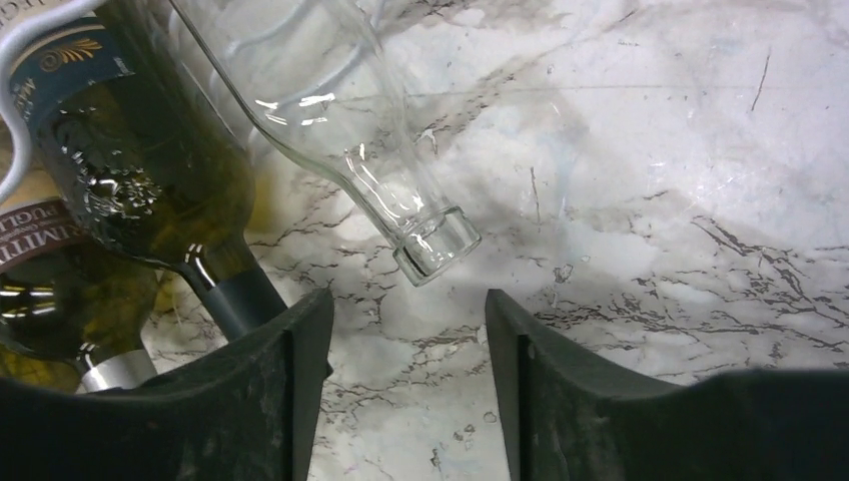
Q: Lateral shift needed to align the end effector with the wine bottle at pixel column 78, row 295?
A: Left: 161 millimeters.
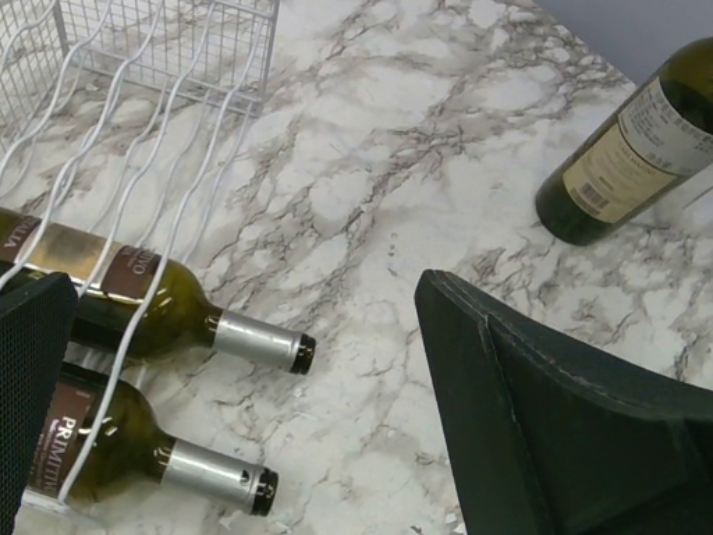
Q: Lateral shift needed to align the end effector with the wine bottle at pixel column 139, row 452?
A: Left: 72 millimeters.
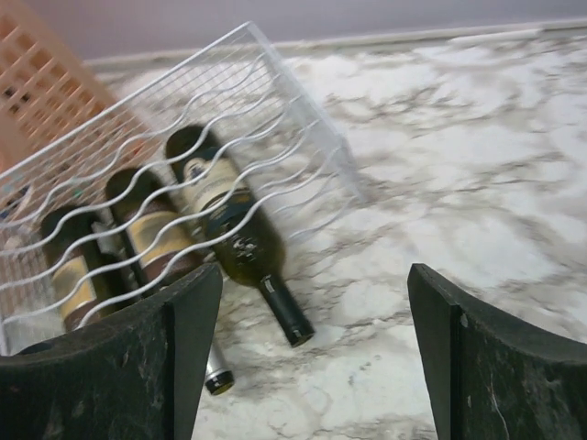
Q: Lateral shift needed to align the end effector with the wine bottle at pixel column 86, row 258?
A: Left: 268 millimeters.
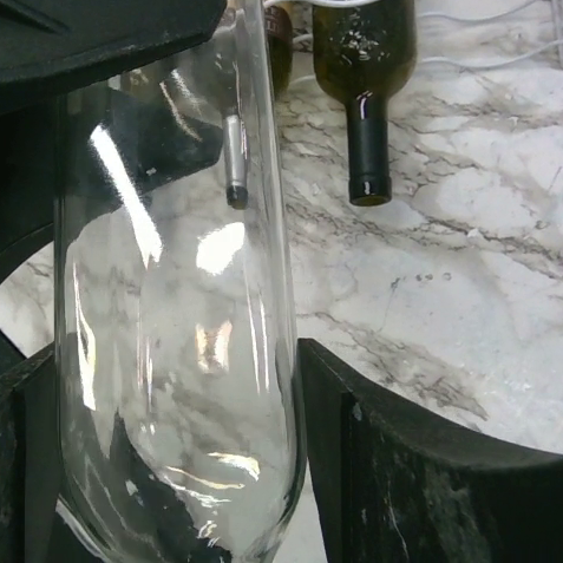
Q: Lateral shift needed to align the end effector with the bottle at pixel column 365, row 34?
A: Right: 115 millimeters.
